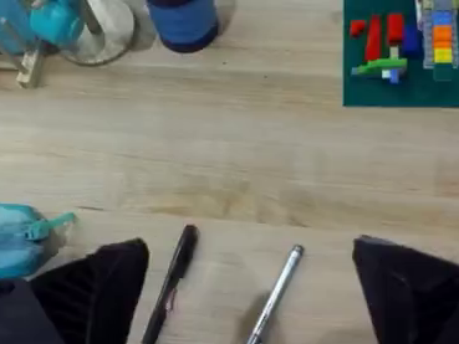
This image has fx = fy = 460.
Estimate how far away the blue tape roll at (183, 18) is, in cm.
51.8
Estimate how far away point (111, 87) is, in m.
0.540
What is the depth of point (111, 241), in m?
0.483
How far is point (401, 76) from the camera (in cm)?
50.9
